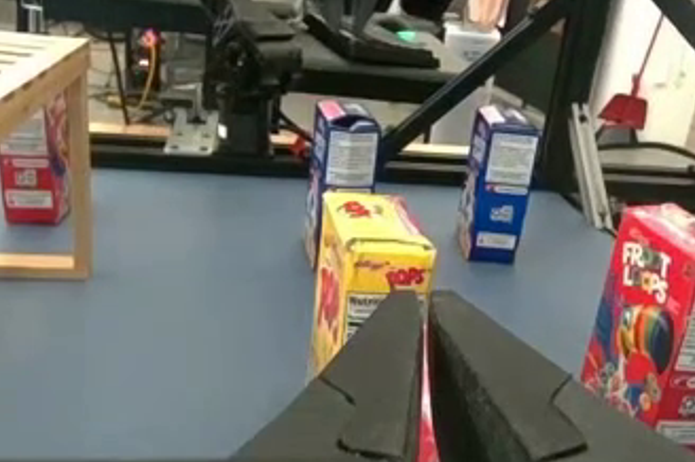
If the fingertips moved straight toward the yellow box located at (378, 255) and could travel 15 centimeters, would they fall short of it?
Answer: yes
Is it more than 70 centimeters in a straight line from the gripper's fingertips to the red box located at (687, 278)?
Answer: no
